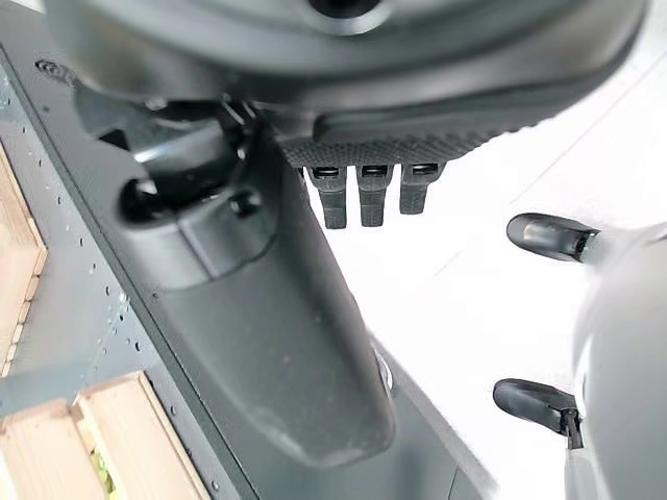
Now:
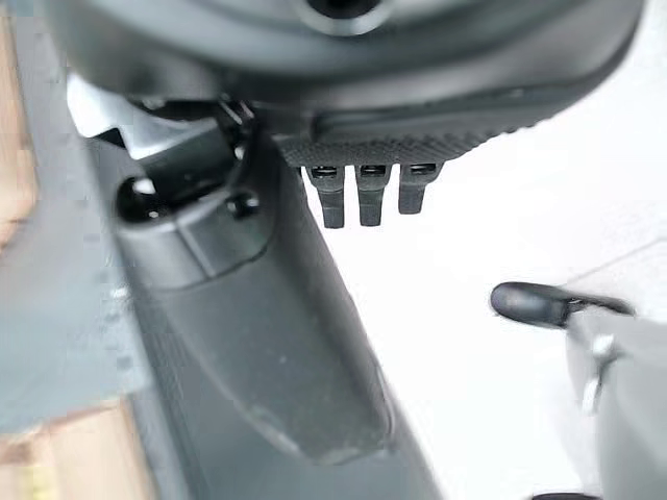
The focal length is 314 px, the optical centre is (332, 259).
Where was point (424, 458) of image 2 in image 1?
[432, 403]
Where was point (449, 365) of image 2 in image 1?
[430, 312]
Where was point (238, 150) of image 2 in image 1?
on the gripper
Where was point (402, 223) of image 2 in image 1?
hidden
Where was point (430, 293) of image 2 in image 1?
[399, 254]
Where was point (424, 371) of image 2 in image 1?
[411, 324]
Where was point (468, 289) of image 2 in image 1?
[428, 241]
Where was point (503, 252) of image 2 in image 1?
[449, 201]
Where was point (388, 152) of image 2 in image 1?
on the gripper
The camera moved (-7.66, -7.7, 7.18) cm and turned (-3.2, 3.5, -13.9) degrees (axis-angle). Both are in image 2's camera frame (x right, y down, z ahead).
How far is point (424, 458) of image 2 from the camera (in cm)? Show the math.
In image 1: (432, 403)
Lens distortion: small
Corrected for the turn = (432, 403) rotated by (3.2, -3.5, 13.9) degrees = (375, 397)
Shift in y = 397 − 458 = -61 px
Pixels from centre = 397 − 259 = 138 px
Depth = (focal length × move down − pixels from centre × move ahead) / shift = (314 × (-7.7) − 138 × 7.18) / (-61) = (-2417.8 − 990.84) / (-61) = -3408.64 / (-61) = 55.9 cm
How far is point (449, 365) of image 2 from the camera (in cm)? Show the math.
In image 1: (430, 312)
Lens distortion: small
Corrected for the turn = (430, 312) rotated by (3.2, -3.5, 13.9) degrees = (396, 313)
Shift in x = 396 − 449 = -53 px
Pixels from centre = 396 − 332 = 64 px
Depth = (focal length × move right − pixels from centre × move ahead) / shift = (314 × (-7.66) − 64 × 7.18) / (-53) = (-2405.24 − 459.52) / (-53) = -2864.76 / (-53) = 54.1 cm
